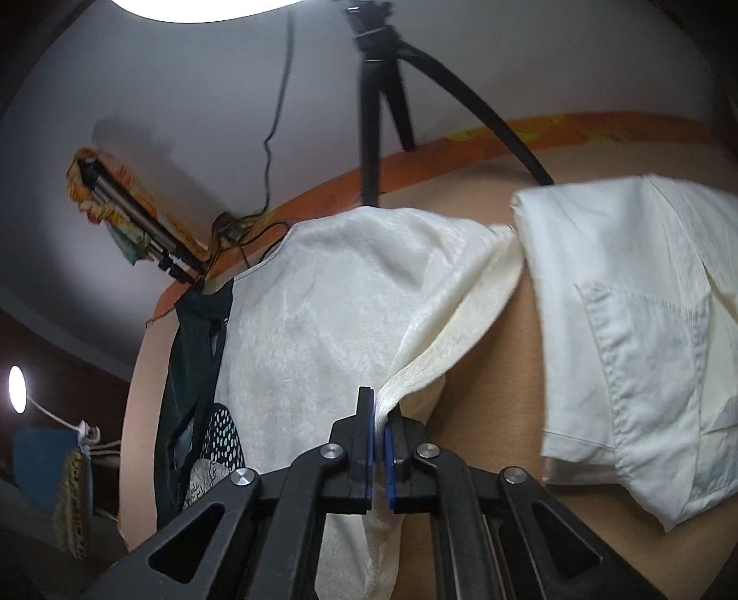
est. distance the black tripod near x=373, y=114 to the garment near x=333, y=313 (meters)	0.152
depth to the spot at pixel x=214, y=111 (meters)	0.222
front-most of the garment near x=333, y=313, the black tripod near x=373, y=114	black tripod
